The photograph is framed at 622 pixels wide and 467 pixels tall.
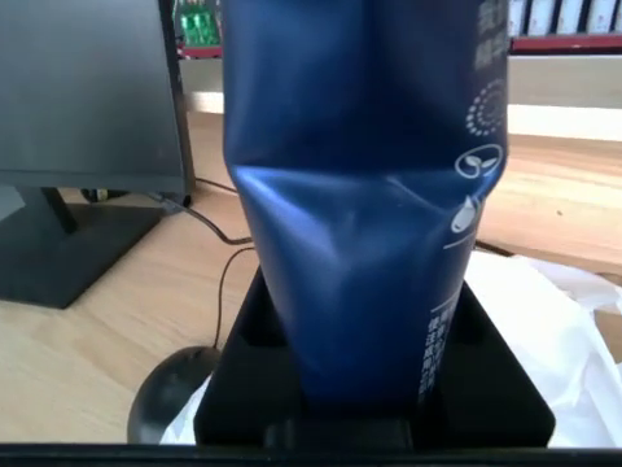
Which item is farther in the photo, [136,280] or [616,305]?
[136,280]

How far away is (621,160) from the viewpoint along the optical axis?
334 millimetres

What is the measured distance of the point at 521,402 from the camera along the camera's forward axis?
6.9 centimetres

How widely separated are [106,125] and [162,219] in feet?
0.609

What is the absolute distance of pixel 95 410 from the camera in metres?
0.323

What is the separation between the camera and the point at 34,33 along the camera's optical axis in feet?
1.185

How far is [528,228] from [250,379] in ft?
1.290

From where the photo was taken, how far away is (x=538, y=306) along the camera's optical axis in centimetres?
26.1

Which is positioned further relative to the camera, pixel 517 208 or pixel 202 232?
pixel 202 232

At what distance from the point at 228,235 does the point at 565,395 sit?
1.194ft

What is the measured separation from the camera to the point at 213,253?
0.473 metres

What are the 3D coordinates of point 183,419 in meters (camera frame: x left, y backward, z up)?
(0.079, -0.264, -0.116)

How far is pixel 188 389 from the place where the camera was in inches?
11.38

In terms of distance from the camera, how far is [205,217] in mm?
536

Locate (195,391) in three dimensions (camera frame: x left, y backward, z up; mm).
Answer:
(78, -288, -107)

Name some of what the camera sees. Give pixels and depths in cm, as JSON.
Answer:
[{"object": "blue tube", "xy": [359, 209], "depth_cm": 5.0}, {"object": "bag", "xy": [605, 376], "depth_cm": 23.3}]

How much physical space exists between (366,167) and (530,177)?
37.8 cm

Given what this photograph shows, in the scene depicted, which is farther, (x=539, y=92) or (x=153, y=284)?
(x=153, y=284)
